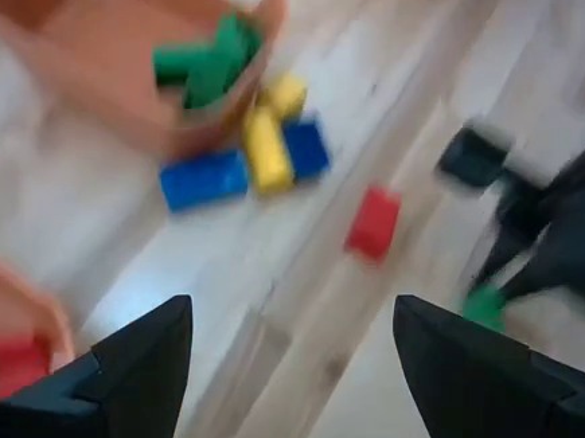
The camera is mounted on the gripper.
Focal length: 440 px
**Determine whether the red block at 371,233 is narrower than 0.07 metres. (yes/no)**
yes

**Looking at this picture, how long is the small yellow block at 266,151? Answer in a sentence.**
In the real world, the longest dimension of the small yellow block at 266,151 is about 0.067 metres.

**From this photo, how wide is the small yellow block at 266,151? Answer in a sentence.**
The small yellow block at 266,151 has a width of 0.030 metres.

